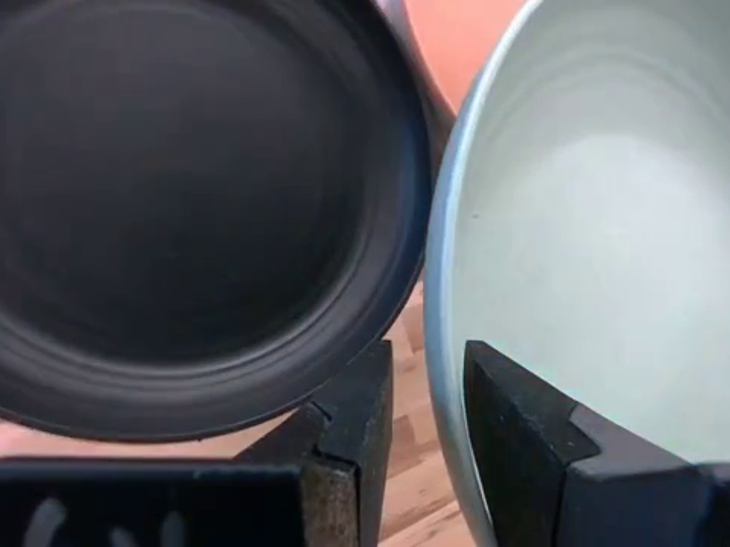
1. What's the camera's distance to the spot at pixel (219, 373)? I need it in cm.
17.6 cm
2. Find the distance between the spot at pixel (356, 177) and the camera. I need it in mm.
204 mm
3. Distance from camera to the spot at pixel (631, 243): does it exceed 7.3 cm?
yes
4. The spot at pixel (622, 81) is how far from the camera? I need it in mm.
154 mm
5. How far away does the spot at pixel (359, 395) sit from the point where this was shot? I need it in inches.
3.0 in
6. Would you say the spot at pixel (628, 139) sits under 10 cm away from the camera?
no
